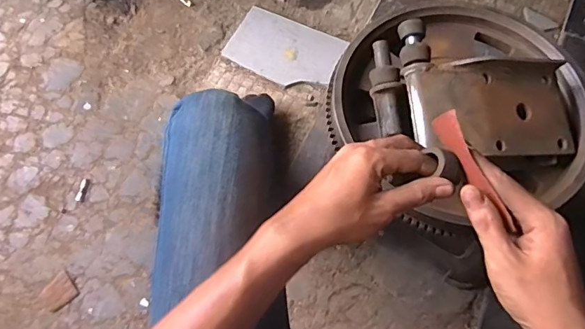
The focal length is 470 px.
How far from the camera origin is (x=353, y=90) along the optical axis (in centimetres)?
60.0

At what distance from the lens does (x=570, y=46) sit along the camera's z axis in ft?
3.42

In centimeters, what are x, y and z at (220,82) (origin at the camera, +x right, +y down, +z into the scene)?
(-15.8, -18.3, 102.0)

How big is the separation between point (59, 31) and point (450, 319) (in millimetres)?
1031

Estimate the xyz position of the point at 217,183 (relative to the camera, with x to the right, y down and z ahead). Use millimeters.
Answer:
(-64, 15, 403)

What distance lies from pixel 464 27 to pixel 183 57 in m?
0.64

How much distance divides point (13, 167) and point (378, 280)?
2.440 feet

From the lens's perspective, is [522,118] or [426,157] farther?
[522,118]

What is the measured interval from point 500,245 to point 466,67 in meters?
0.25

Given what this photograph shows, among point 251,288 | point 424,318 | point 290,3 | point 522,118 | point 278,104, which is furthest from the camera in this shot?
point 290,3

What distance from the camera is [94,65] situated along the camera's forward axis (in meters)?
1.05

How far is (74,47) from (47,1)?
18.1 cm

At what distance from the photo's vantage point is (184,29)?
1.08 meters

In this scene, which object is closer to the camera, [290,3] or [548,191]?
[548,191]

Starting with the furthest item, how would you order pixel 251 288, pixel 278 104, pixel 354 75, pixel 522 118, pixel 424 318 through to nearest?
1. pixel 278 104
2. pixel 424 318
3. pixel 354 75
4. pixel 522 118
5. pixel 251 288

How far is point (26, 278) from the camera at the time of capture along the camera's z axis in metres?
0.86

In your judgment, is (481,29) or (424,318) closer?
(481,29)

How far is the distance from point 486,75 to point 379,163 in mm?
253

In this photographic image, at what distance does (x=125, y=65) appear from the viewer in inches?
41.54

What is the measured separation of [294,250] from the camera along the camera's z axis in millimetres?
354

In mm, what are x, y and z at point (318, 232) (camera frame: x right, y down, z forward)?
(19, 49, 355)

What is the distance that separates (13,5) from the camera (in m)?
1.13

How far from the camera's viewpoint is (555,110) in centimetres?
56.3
